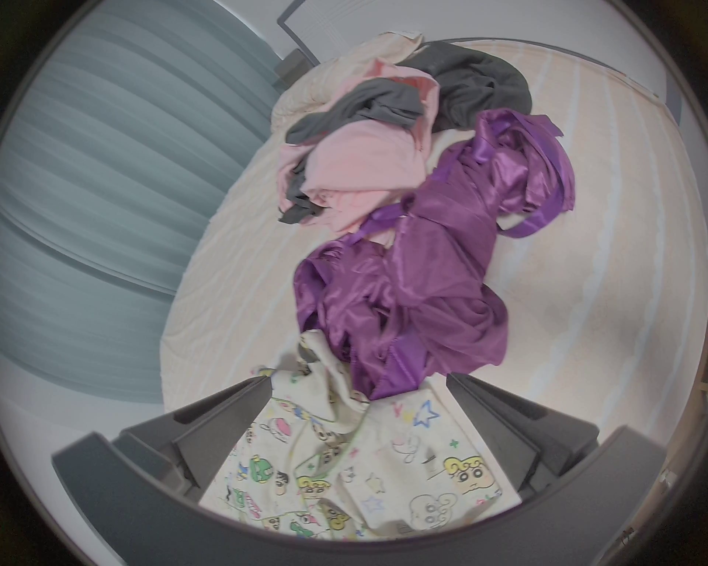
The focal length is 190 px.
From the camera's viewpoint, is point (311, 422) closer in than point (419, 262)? No.
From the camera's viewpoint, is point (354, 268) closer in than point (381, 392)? No.
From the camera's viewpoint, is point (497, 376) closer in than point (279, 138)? Yes.
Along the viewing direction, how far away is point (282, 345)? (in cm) Around 26.0 centimeters.
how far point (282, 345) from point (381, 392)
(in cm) Around 16.9 centimeters.
